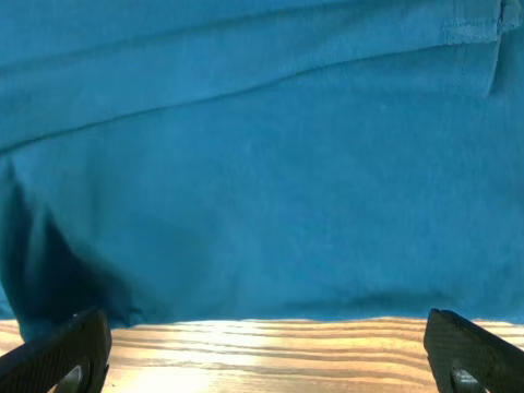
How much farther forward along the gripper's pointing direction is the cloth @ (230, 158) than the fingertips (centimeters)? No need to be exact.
Roughly 20 cm.
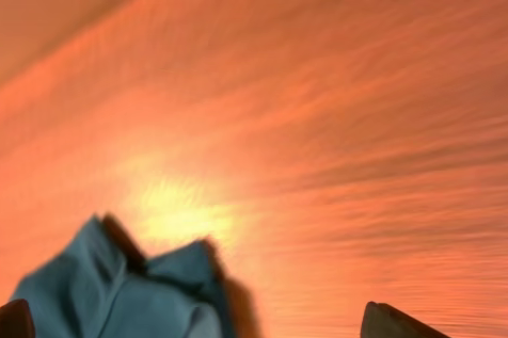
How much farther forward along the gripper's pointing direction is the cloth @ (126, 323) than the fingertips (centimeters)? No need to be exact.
Roughly 17 cm.
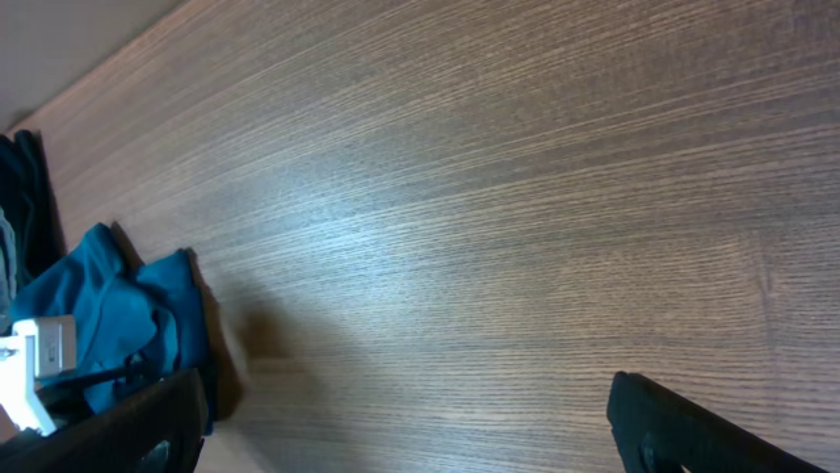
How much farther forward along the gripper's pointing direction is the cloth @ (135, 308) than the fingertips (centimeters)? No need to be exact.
Roughly 25 cm.
